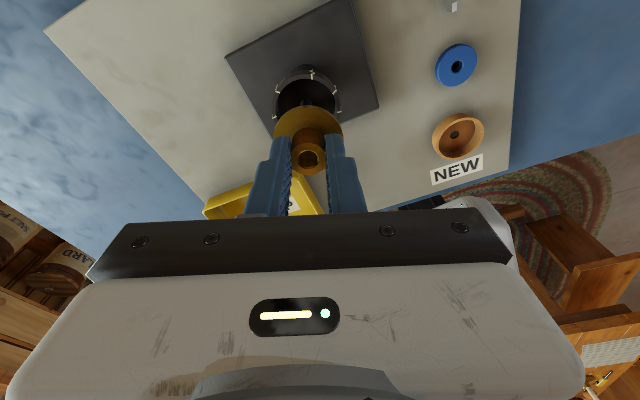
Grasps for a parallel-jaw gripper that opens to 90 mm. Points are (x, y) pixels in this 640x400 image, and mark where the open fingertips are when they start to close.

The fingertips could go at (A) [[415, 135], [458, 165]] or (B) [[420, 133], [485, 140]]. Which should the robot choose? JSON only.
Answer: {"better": "B", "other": "slips"}

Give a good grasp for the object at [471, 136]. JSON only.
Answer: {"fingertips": [[429, 156], [483, 110]]}

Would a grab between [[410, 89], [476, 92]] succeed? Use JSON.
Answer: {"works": false, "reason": "slips"}

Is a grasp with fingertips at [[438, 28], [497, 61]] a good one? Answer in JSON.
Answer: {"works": false, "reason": "slips"}

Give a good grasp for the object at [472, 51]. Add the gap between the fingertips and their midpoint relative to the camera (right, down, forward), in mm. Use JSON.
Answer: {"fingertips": [[434, 93], [475, 32]], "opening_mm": 63, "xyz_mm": [142, -143, 270]}

